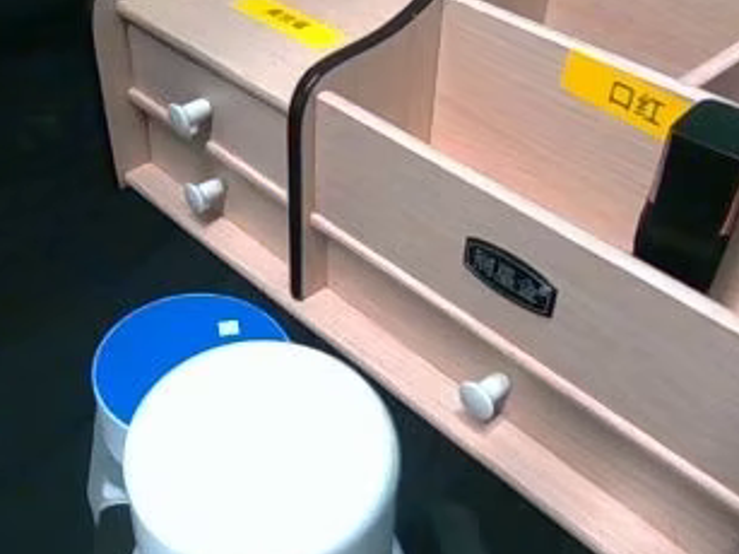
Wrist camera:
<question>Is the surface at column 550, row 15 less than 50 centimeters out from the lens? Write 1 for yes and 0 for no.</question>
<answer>1</answer>
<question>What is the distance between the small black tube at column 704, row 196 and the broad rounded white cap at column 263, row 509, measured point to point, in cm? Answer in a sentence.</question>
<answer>A string stretched from the small black tube at column 704, row 196 to the broad rounded white cap at column 263, row 509 would measure 14.7 centimeters.</answer>
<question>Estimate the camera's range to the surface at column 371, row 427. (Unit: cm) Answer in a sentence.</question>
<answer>Relative to the camera, the surface at column 371, row 427 sits at a depth of 12.2 centimeters.</answer>
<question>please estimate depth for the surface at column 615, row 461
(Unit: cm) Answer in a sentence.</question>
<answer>The surface at column 615, row 461 lies at roughly 27.1 centimeters from the camera.</answer>
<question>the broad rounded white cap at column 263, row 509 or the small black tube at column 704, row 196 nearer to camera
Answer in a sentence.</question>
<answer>Of the broad rounded white cap at column 263, row 509 and the small black tube at column 704, row 196, nearest the camera position is the broad rounded white cap.</answer>
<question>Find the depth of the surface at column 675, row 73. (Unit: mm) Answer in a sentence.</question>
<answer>Along the camera's viewing axis, the surface at column 675, row 73 is 333 millimeters out.</answer>
